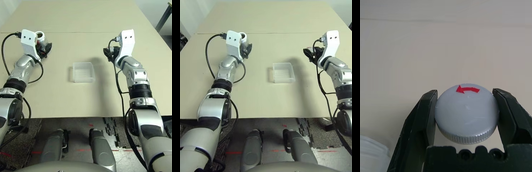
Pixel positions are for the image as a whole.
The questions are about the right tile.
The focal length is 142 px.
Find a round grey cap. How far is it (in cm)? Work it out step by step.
Position in the image: (467, 114)
Endpoints: (435, 113), (498, 113)
Size in the image = 498 - 435 = 63 px
Real size: about 4.8 cm
Distance = focal length * real size / size in the image = 142 * 4.8 / 63 = 10.8 cm
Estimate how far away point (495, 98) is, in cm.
11.6
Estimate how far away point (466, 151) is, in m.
0.063
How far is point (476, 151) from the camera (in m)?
0.062
